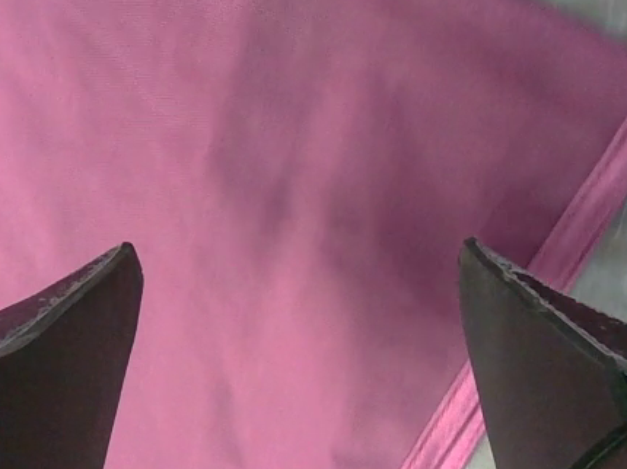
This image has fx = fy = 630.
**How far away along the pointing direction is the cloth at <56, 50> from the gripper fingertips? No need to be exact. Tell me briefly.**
8 cm.

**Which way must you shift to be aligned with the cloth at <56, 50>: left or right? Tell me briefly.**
Left.

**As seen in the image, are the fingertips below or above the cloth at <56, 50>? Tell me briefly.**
The fingertips appear below the cloth at <56, 50> in the image.

